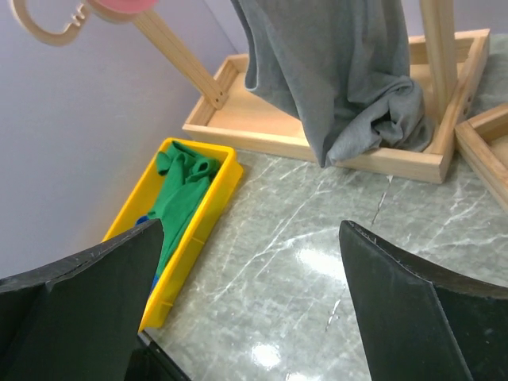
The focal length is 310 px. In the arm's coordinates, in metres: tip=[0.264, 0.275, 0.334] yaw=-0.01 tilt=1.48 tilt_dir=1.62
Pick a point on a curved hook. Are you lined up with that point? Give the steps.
Curved hook: pixel (60, 39)
Spot straight below the gripper: (396, 331)
Gap right in the picture ≈ -0.284 m
Gap up in the picture ≈ 0.336 m
Picture right, in the arm's axes = (cos(yaw), sin(yaw)) = (cos(-0.01), sin(-0.01)) = (1.000, -0.010)
Picture up, in the arm's axes = (-sin(yaw), cos(yaw)) = (0.010, 1.000)
Move = gap right · picture right + gap up · picture up = -0.284 · (1.000, -0.010) + 0.336 · (0.010, 1.000) = (-0.281, 0.339) m
Target = tip + move = (0.264, 0.275) + (-0.281, 0.339) = (-0.017, 0.614) m
Distance to move = √((-0.281)² + 0.339²) = 0.440 m
Lined up (within 0.02 m)? 0.440 ≥ 0.02, so no
